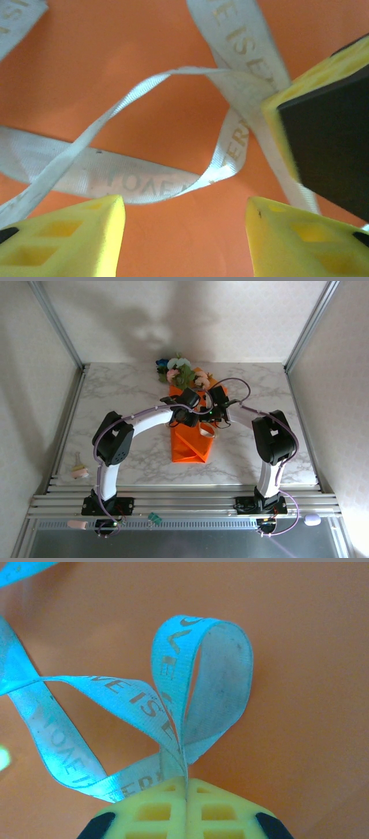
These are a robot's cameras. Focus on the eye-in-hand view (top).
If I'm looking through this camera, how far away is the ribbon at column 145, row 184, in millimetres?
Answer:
The ribbon at column 145, row 184 sits about 116 mm away.
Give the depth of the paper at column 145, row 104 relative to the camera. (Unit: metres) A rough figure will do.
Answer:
0.12 m, roughly.
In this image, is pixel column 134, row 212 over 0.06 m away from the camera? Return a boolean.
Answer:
True
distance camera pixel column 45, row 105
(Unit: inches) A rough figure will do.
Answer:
Maybe 4 in.
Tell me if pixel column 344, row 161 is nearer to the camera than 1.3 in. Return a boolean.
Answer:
False
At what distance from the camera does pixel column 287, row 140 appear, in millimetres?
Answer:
Maybe 80 mm.
